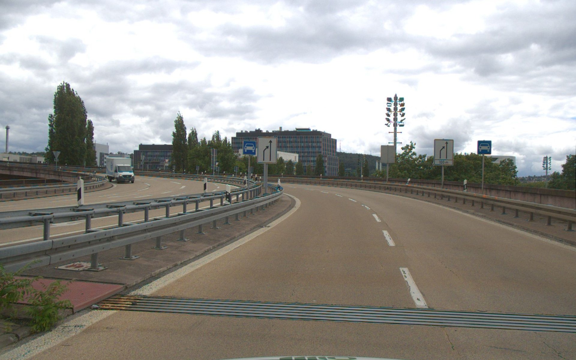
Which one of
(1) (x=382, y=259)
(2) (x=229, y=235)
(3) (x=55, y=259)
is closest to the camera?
(3) (x=55, y=259)

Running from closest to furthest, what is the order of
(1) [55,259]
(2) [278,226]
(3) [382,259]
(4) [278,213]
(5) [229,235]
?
1. (1) [55,259]
2. (3) [382,259]
3. (5) [229,235]
4. (2) [278,226]
5. (4) [278,213]

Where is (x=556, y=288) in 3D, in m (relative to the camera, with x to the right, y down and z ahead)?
(3.97, 1.60, 7.28)

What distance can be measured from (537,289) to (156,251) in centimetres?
698

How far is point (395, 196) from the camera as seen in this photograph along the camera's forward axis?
34093 mm

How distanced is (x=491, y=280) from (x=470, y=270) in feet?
2.82

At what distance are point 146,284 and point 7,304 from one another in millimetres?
2365

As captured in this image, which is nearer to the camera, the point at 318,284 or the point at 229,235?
the point at 318,284

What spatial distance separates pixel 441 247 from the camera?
1146 centimetres

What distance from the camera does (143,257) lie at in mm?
9091

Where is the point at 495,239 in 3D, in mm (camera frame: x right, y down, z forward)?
(5430, 1591, 12981)

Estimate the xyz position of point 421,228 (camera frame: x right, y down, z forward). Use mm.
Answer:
(4114, 1572, 15436)

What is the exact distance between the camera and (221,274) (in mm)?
8085

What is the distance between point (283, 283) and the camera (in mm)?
7465

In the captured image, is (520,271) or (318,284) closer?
(318,284)

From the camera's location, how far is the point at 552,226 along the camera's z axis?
15.3 meters

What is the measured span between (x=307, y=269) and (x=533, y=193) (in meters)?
13.8

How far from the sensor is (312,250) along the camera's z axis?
10.9m

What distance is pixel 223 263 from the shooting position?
909 cm

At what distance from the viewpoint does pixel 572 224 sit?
15.5 meters

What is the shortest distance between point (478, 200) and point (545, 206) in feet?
22.1

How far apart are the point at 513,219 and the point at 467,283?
11.0m

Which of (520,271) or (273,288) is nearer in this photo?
(273,288)
